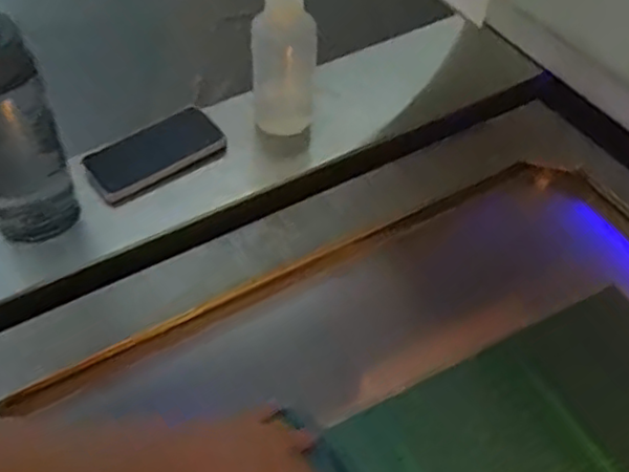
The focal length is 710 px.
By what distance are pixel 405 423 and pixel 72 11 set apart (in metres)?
0.97

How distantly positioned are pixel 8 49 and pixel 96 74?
33.76 inches

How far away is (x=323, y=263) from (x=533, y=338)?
23.0cm

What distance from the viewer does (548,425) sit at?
26.53 inches

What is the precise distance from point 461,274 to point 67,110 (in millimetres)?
890

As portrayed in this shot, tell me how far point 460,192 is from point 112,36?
2.678ft

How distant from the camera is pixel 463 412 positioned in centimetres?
67.4

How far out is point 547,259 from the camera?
0.97 meters

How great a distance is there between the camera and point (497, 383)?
0.69m

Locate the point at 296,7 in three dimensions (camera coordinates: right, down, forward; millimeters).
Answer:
(-20, -238, 741)

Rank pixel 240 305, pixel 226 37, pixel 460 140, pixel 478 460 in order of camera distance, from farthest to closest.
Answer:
pixel 226 37 → pixel 460 140 → pixel 240 305 → pixel 478 460

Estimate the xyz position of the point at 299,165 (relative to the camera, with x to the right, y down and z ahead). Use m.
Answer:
(-0.019, -0.086, 0.861)

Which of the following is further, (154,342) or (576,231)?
(576,231)

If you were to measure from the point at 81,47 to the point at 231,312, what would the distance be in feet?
2.68

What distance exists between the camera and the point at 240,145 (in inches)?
32.81

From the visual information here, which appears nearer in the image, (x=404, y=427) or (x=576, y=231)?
(x=404, y=427)

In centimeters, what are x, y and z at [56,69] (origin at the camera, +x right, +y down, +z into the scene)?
(-50.0, -32.1, 134.9)

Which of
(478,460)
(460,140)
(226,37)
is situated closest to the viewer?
(478,460)

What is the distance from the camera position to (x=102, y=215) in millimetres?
752

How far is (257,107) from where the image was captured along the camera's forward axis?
2.693 feet

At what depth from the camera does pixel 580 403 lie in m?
0.69

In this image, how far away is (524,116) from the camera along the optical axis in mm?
896

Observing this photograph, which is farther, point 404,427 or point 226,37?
point 226,37
